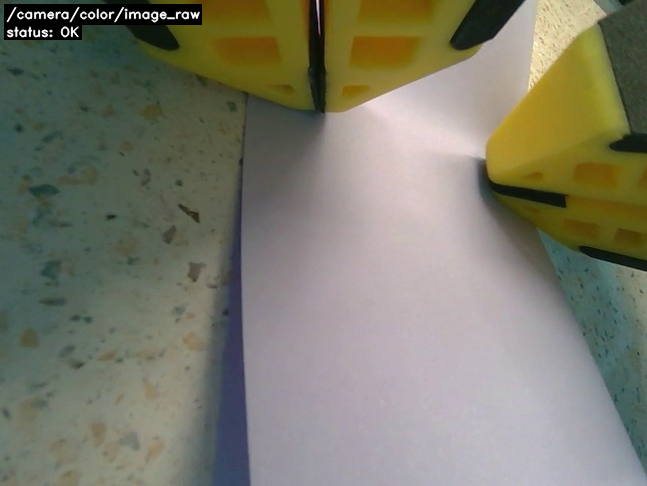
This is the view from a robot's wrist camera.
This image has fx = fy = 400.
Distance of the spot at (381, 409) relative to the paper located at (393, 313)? 0.020 meters or so.
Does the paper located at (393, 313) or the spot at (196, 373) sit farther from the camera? The paper located at (393, 313) sits farther back.
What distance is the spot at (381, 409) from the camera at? About 0.076 meters.
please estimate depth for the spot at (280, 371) Close to 0.068 meters.
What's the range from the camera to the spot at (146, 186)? It's roughly 0.065 meters from the lens.
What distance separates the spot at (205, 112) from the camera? Estimated at 0.075 meters.
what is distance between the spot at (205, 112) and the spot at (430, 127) Roughly 0.066 meters in a straight line.
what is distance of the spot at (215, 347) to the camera Depth: 0.064 meters.
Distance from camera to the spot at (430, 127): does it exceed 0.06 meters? Yes
